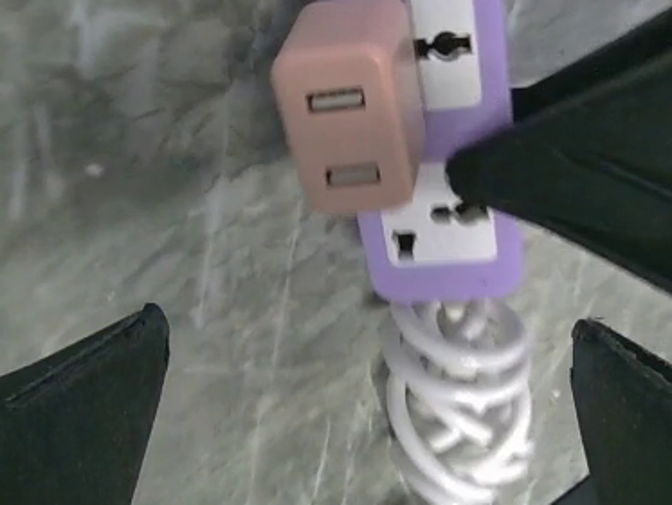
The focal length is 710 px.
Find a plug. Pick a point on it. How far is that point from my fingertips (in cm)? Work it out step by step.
Where the fingertips would meet: pixel (367, 332), depth ~ 14.9 cm
Plug: pixel (345, 73), depth ~ 14.3 cm
Forward = object depth - fingertip depth = 14.3 - 14.9 = -0.6 cm
Right of the fingertips ~ -0.4 cm
Down from the fingertips ~ -5.3 cm
Straight-line distance = sqrt(forward**2 + right**2 + down**2) = sqrt((-0.6)**2 + (-0.4)**2 + (-5.3)**2) = 5.3 cm
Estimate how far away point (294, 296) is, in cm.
23.9
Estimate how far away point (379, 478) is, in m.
0.295
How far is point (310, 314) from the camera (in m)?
0.245
